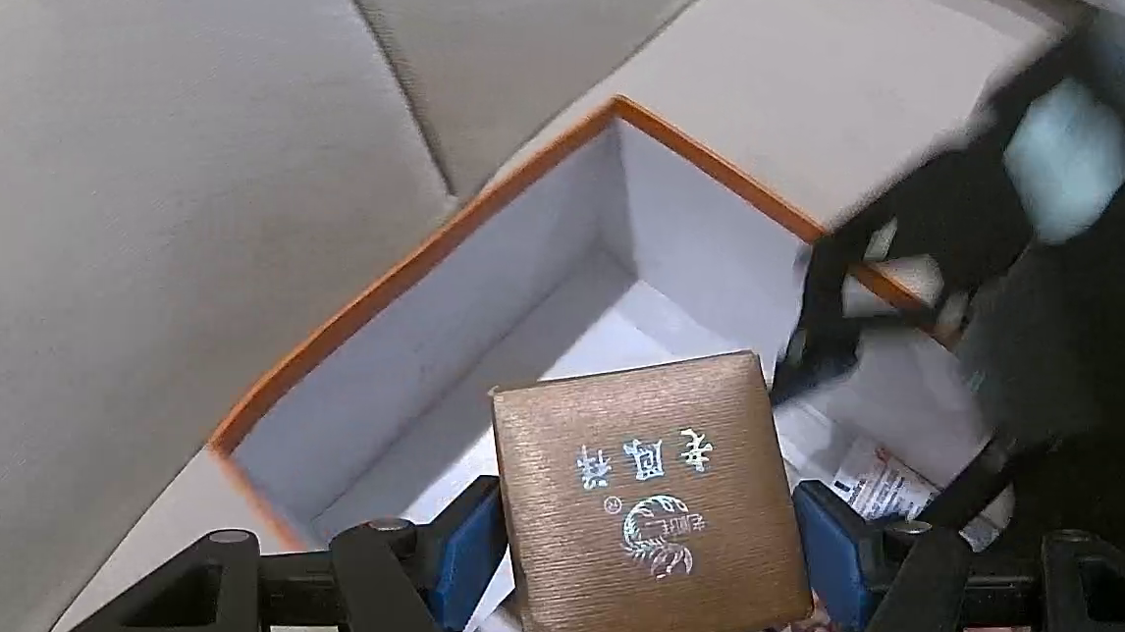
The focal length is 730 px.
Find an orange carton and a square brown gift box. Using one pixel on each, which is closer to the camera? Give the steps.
Orange carton: at (419, 303), depth ≈ 26.5 cm
Square brown gift box: at (648, 502), depth ≈ 13.1 cm
Compare the depths: 13.1 < 26.5
Closer: square brown gift box
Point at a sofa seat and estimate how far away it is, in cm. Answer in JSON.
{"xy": [850, 37], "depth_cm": 47.6}
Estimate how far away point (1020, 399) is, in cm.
15.8
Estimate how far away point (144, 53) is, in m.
0.25
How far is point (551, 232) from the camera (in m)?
0.32
